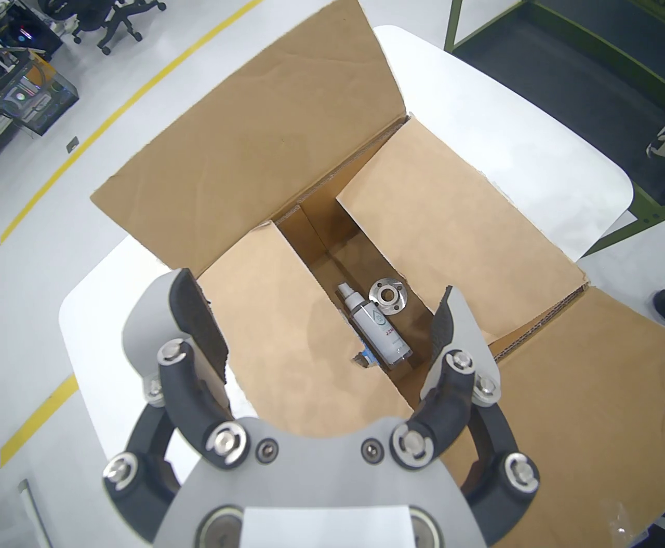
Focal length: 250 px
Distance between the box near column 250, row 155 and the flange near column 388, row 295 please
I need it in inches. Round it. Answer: 10 in
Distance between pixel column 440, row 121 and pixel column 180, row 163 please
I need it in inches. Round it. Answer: 17 in
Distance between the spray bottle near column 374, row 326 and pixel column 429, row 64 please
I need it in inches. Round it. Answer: 20 in
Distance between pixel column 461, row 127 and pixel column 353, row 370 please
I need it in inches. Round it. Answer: 18 in
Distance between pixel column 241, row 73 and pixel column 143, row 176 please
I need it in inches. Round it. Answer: 5 in
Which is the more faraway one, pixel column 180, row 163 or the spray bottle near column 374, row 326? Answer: The spray bottle near column 374, row 326
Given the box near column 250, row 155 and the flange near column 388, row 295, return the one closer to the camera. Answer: The box
